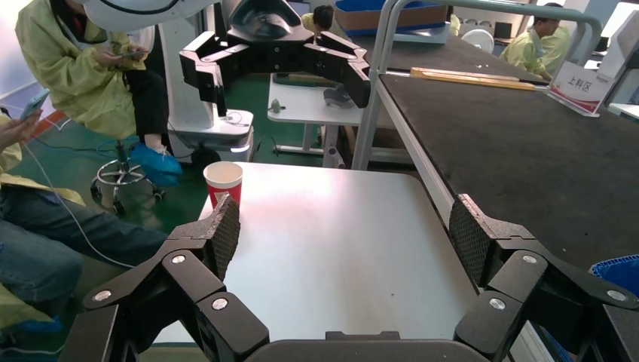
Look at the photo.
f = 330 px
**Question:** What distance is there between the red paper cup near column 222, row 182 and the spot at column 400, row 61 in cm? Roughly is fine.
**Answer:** 91 cm

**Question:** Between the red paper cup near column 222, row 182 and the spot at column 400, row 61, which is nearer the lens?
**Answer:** the red paper cup near column 222, row 182

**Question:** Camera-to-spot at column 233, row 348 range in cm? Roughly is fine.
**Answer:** 7 cm

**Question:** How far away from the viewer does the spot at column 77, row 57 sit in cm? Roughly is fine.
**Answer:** 147 cm

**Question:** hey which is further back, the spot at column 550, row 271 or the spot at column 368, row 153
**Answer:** the spot at column 368, row 153

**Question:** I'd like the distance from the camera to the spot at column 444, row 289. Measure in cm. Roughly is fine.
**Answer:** 61 cm

